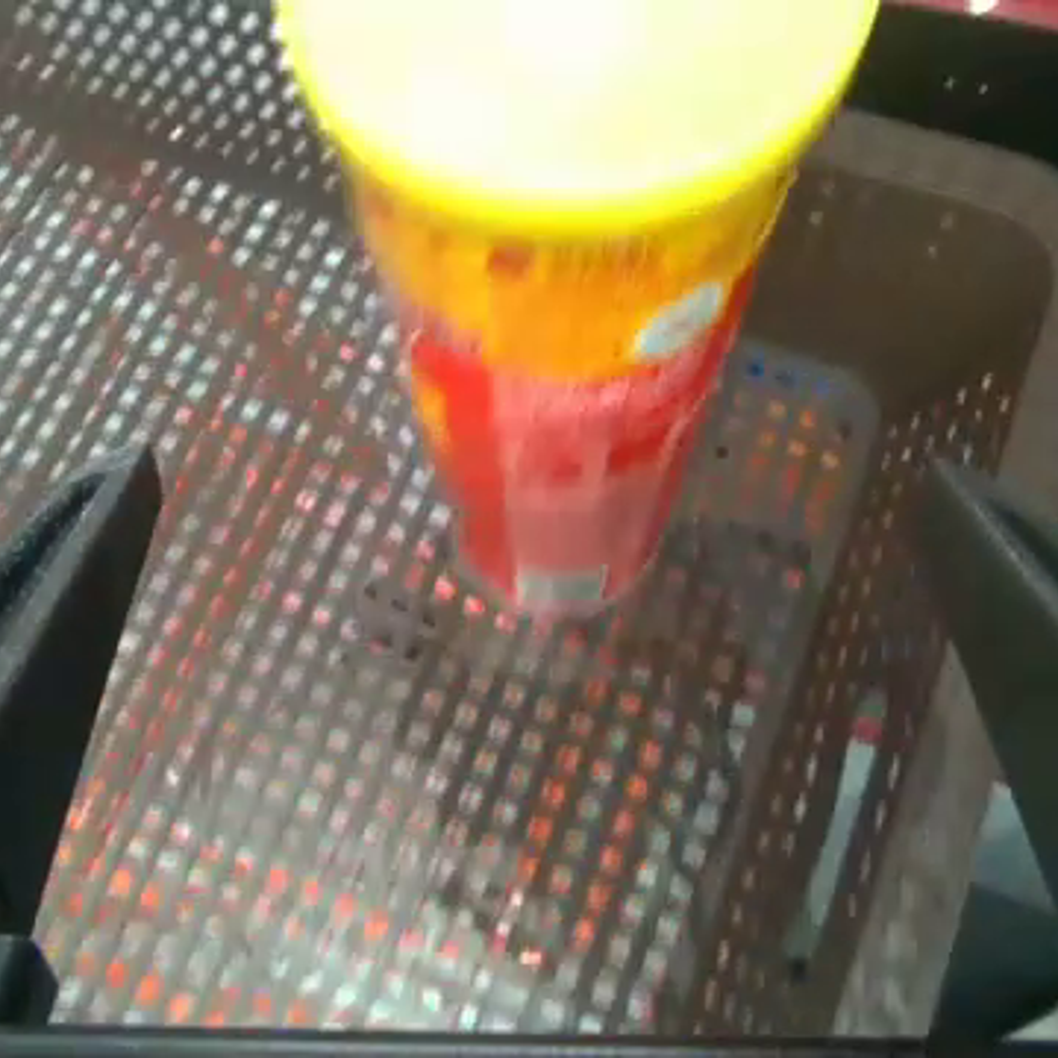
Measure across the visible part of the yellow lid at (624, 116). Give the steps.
Actual size ≈ 5.6 cm
Edge pixels: (318, 116), (827, 116)
Size in pixels = 827 - 318 = 509 px
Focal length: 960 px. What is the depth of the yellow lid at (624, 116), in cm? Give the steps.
Depth = focal length × actual size / size in pixels = 960 × 5.6 / 509 = 10.6 cm
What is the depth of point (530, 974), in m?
0.278
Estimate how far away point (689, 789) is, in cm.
29.1
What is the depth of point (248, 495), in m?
0.325
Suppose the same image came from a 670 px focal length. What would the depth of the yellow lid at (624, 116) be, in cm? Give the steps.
Depth = focal length × actual size / size in pixels = 670 × 5.6 / 509 = 7.4 cm
